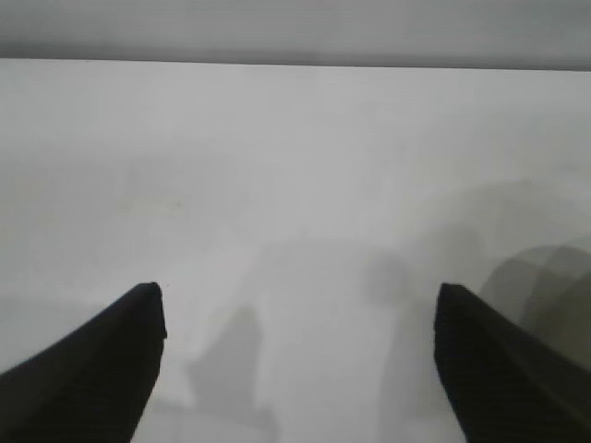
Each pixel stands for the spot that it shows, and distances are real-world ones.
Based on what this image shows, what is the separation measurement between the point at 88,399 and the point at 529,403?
0.218 feet

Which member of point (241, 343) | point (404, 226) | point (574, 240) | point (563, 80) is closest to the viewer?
point (241, 343)

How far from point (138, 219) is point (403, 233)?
0.169 meters

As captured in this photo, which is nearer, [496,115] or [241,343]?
[241,343]

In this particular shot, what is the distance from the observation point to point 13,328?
0.694 feet

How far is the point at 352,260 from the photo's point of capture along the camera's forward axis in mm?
296

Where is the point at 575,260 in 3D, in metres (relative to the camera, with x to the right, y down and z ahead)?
(0.212, 0.040, 0.374)

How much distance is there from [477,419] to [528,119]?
38.8cm

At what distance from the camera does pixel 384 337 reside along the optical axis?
28.5cm

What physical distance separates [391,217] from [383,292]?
0.174 feet

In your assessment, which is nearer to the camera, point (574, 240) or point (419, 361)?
point (419, 361)

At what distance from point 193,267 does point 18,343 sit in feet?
0.277

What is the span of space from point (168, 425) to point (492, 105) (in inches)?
13.75

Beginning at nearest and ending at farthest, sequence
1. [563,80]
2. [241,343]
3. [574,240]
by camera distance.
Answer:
[241,343]
[574,240]
[563,80]

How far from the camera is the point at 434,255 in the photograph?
0.324 metres

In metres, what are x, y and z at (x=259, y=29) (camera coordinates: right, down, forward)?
(-0.029, -0.117, 0.312)

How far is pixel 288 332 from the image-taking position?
0.859ft

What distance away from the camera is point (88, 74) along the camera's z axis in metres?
0.276

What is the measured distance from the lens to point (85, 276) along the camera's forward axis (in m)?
0.232

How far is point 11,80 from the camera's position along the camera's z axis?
25.5 cm

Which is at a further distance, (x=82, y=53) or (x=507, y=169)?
(x=507, y=169)

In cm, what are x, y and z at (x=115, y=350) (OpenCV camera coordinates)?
(-3.4, 2.5, 8.6)

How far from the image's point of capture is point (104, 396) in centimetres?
7.7
